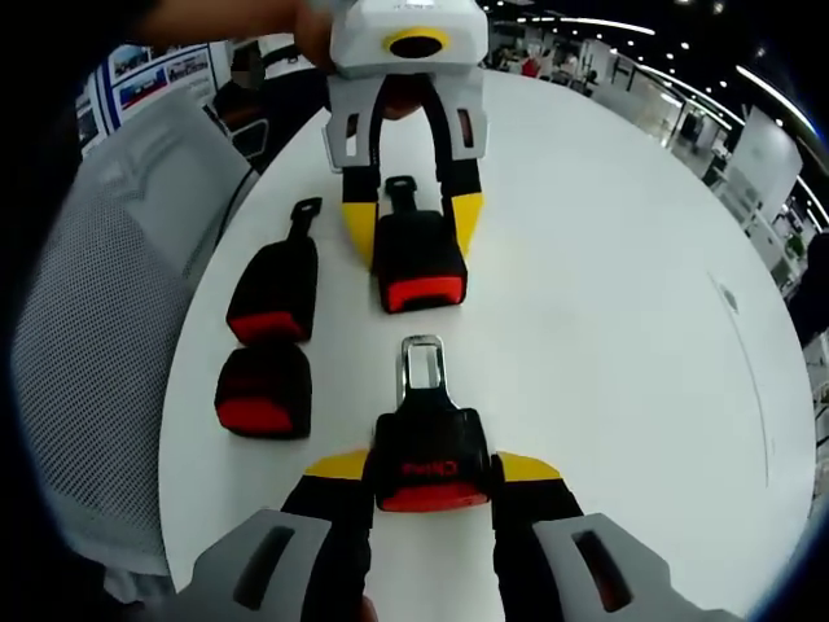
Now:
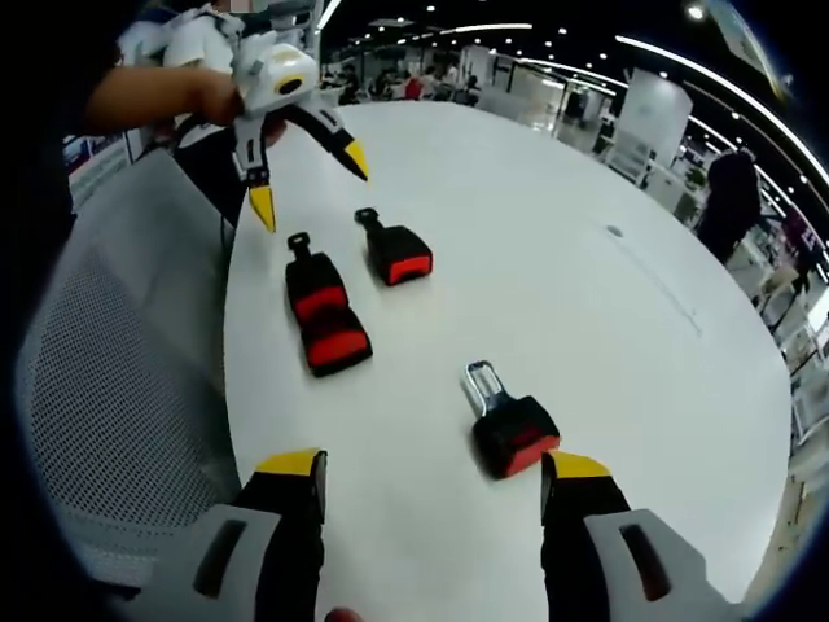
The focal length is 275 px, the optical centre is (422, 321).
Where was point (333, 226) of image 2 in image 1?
hidden
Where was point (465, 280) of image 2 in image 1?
[514, 340]
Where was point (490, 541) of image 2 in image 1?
out of view
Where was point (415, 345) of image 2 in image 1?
hidden
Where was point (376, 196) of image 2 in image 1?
hidden
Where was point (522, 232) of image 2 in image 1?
[626, 273]
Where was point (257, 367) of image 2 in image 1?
[192, 380]
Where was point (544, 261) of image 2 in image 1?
[644, 332]
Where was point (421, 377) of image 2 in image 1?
hidden
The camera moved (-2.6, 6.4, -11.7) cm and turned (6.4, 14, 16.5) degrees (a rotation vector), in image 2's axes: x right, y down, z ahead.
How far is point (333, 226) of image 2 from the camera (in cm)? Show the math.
Same point in image 1: hidden, so can't triangulate
Depth ≈ 34.3 cm
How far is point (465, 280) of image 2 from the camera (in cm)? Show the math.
Same point in image 1: (514, 340)
Lens distortion: small
Corrected for the turn = (514, 340) rotated by (-6.4, -14, -16.5) degrees = (451, 353)
Disparity in y = 353 - 280 = 73 px
Pixels from centre = 353 - 321 = 32 px
Depth = (focal length × move down - pixels from centre × move ahead) / disparity = (275 × 6.4 - 32 × (-11.7)) / 73 = (1760 - (-374.4)) / 73 = 2134.4 / 73 = 29.2 cm
